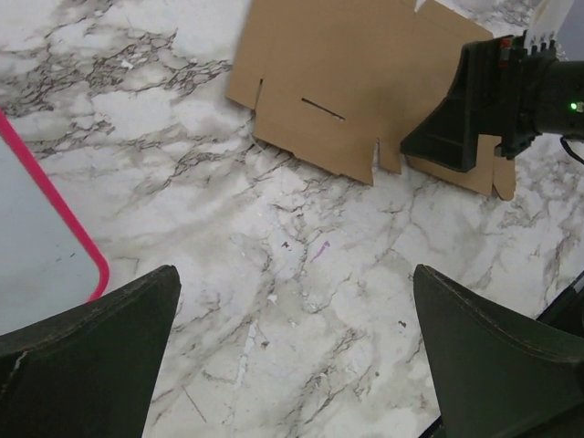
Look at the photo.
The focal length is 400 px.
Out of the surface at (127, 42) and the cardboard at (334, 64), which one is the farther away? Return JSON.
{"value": "cardboard at (334, 64)"}
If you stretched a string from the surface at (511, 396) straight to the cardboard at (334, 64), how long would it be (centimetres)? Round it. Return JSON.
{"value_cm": 39}
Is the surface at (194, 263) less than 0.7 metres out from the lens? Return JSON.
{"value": true}
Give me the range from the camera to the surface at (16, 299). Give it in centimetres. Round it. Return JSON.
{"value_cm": 22}
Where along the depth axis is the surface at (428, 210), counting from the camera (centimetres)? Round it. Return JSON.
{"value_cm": 41}
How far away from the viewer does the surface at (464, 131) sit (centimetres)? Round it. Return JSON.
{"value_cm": 32}
